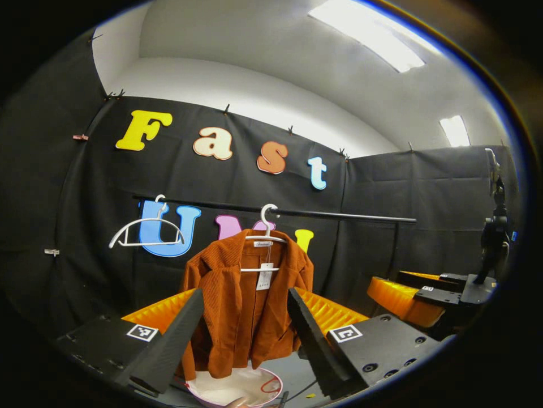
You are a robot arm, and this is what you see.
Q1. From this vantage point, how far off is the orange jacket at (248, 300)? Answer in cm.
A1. Approx. 43.8 cm.

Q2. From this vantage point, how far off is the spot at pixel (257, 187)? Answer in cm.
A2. Approx. 106.1 cm.

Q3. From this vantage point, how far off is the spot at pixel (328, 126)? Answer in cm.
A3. Approx. 194.2 cm.

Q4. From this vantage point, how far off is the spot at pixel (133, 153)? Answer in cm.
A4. Approx. 75.5 cm.

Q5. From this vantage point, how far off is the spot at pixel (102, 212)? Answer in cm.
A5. Approx. 63.3 cm.

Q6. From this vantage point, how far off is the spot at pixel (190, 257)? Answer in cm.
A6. Approx. 81.0 cm.

